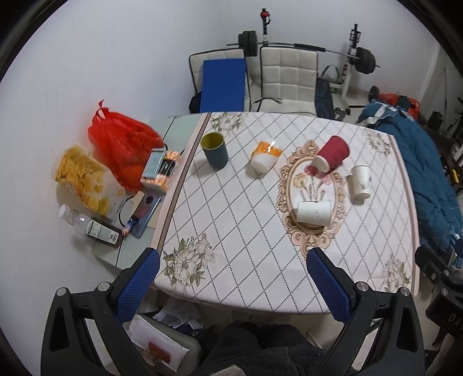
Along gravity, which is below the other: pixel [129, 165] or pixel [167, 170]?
Pixel [167, 170] is lower.
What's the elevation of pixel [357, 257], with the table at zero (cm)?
It's 0 centimetres up.
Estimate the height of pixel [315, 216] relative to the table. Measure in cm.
Its height is 6 centimetres.
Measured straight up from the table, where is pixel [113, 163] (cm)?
Its height is 12 centimetres.
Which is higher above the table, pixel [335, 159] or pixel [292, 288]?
It's pixel [335, 159].
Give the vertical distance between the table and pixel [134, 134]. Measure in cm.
It's 14 centimetres up.
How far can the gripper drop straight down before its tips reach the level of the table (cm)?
I'd estimate 32 centimetres.
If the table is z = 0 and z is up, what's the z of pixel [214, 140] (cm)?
It's 8 centimetres up.
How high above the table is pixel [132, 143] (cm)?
Its height is 13 centimetres.
